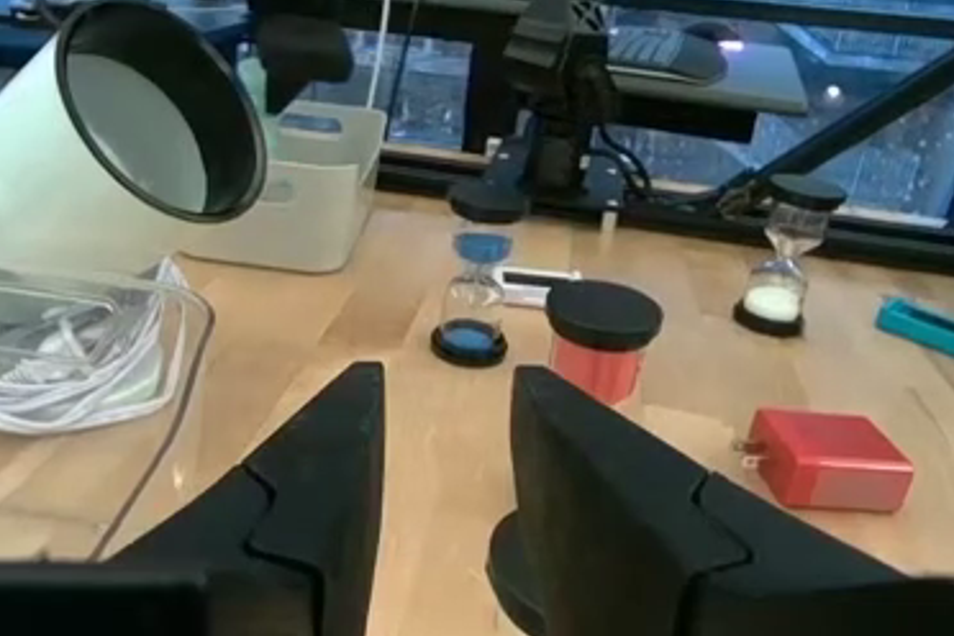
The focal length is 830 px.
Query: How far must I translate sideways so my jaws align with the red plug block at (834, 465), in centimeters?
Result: Right by 20.0 centimeters.
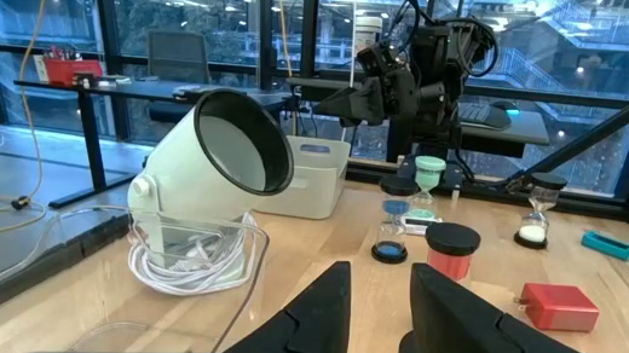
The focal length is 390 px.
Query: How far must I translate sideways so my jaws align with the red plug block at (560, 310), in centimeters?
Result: Right by 19.8 centimeters.
